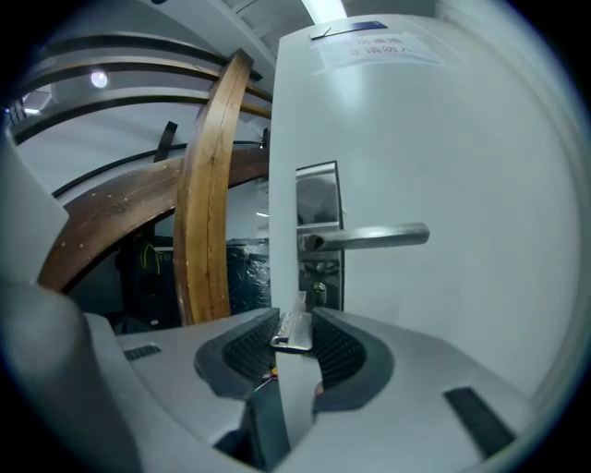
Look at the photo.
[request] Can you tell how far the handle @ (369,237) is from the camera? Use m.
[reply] 0.113 m.
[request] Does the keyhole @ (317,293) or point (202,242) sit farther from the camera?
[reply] Point (202,242).
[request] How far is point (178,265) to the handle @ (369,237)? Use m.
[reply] 0.541 m.
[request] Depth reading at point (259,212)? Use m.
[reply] 1.765 m.
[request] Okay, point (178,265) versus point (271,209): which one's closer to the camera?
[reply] Point (271,209).
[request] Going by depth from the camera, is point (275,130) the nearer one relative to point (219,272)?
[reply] Yep.
